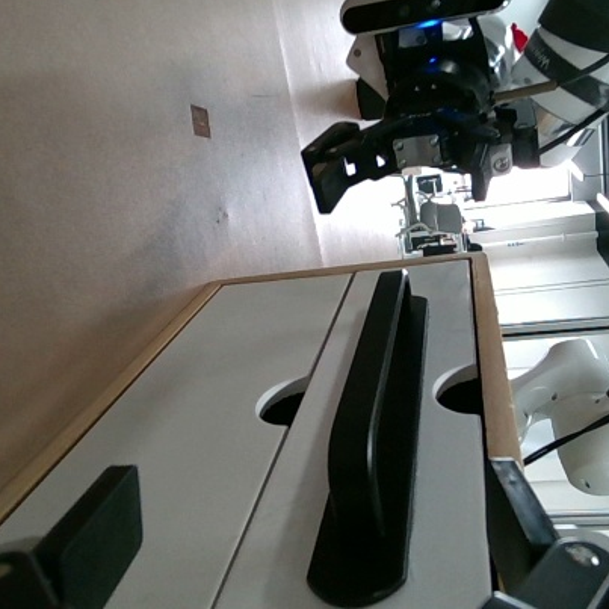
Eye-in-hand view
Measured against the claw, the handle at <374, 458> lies right.
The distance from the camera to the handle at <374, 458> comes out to 18 cm.
